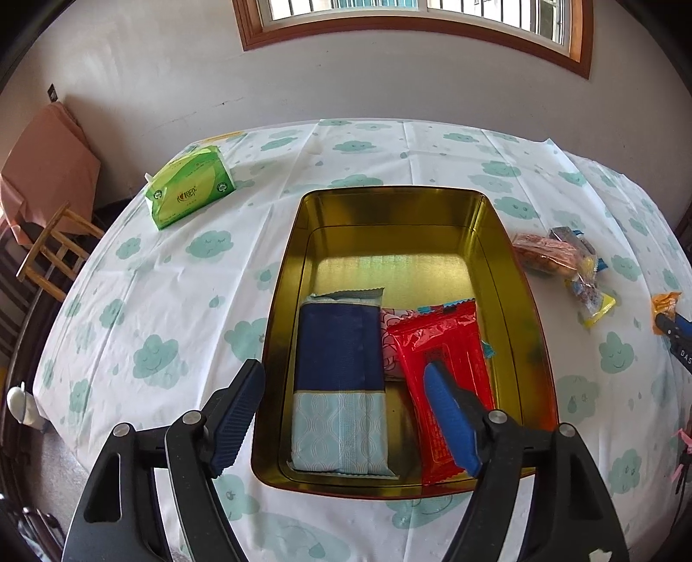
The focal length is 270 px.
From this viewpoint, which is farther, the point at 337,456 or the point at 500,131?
the point at 500,131

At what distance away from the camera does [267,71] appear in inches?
32.91

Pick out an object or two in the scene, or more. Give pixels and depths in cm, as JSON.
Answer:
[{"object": "gold tin", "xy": [510, 276], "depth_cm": 18.2}, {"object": "red pack", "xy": [446, 346], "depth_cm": 15.4}, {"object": "navy pack", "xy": [340, 381], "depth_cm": 14.7}]

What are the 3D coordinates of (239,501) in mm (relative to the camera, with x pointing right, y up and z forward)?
(-75, -149, 138)

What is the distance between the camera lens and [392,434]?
6.32 inches

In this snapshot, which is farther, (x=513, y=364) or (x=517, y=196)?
(x=517, y=196)

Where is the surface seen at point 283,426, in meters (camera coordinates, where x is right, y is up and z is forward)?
(-0.038, -0.083, 0.149)

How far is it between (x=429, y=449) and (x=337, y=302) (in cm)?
11.2

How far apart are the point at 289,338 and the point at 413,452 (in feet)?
0.386

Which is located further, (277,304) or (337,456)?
(277,304)

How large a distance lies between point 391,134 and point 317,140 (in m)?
0.131

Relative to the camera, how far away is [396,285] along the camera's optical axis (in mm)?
228

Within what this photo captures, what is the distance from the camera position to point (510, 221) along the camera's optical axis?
263 millimetres

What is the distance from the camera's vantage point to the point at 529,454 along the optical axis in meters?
0.057

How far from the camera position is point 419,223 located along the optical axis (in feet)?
0.828

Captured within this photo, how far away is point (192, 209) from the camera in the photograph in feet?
1.076

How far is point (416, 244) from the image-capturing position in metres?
0.252

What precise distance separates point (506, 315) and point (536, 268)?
0.066 m
